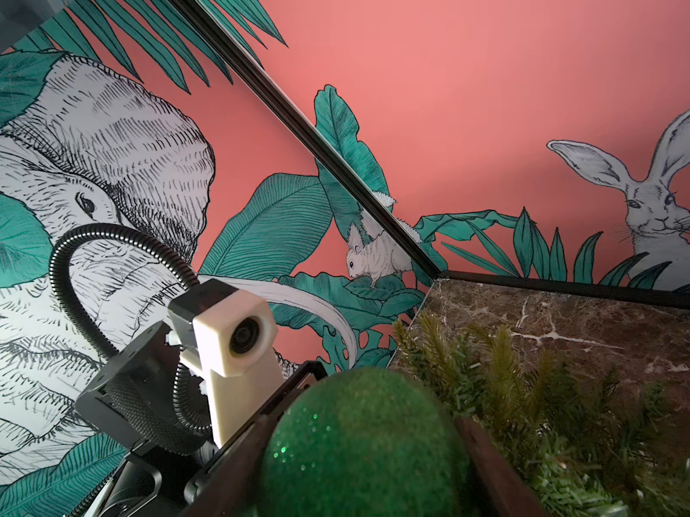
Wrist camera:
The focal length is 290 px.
1. Estimate how far from the lens point <468, 22> is. Report lengths in millimeters. Answer in JSON.
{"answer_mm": 344}
2. distance from camera to point <688, 404>? Report lengths in millimeters. Answer in JSON.
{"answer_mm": 335}
3. Depth check: which is nearer the camera, point <101, 423> or point <442, 302>? Answer in JSON.
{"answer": "point <101, 423>"}
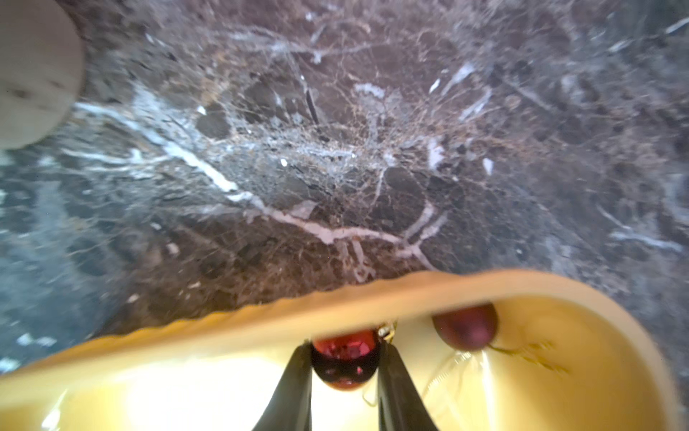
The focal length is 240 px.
4. Estimate how far from the lens point <317, 105> is. Report lengths in millimeters. Answer in JSON.
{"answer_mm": 123}
5. distance from camera to point <390, 86>? Report lengths in millimeters. Answer in JSON.
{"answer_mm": 127}
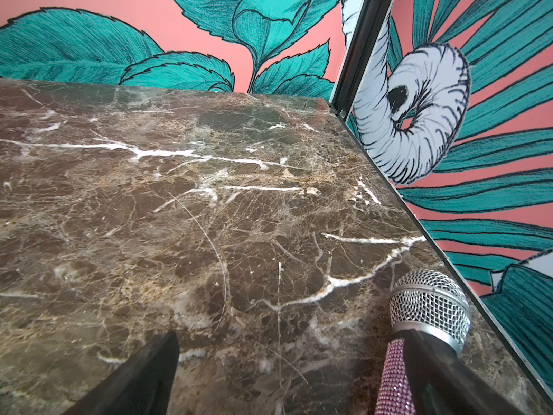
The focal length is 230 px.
6. Estimate how far from the lens point <78, 33> is. Report lengths in millimeters. Answer in JSON.
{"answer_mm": 317}
7. distance from camera to point <178, 145>? Report lengths in millimeters. Answer in JSON.
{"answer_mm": 265}
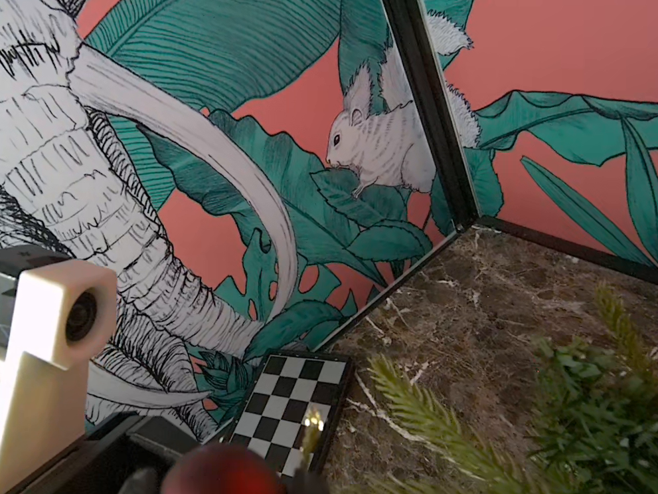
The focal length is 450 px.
8. Estimate how far from the lens point <233, 166> is. Report lengths in millimeters. Answer in JSON.
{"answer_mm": 594}
9. distance from camera to point <150, 104>? Report lengths in millimeters. Answer in JSON.
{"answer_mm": 508}
